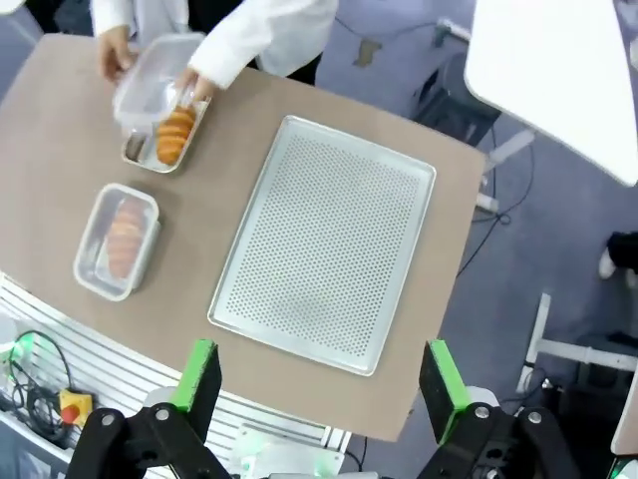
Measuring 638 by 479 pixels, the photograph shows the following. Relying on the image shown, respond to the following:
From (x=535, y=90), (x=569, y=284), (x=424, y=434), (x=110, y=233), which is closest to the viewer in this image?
(x=110, y=233)

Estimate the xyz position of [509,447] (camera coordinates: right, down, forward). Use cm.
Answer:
(5.2, 5.5, 7.8)

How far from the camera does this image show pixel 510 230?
161.4 centimetres

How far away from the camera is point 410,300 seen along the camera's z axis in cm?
63.6

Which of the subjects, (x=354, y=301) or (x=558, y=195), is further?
(x=558, y=195)

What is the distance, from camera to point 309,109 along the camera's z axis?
669 mm

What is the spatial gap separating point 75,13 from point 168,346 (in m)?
1.670

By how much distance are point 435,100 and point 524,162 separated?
741 mm

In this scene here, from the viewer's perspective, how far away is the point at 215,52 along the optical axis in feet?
1.623

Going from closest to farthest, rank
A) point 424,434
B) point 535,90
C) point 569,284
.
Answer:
point 535,90, point 424,434, point 569,284

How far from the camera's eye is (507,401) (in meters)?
1.520

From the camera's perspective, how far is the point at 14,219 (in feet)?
1.988

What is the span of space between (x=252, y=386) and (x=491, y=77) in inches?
32.84

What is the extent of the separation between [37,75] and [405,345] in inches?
42.81

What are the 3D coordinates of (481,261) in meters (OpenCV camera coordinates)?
(0.765, 0.073, 1.588)

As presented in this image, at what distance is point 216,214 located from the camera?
635 mm

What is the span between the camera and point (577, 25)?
0.771 metres

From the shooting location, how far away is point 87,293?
602 mm

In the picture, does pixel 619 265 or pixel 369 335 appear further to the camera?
pixel 619 265

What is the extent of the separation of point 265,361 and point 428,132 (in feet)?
1.766

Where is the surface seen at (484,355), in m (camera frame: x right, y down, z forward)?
(0.784, 0.519, 1.540)

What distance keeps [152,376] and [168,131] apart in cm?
53.1

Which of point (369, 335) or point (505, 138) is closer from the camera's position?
point (369, 335)
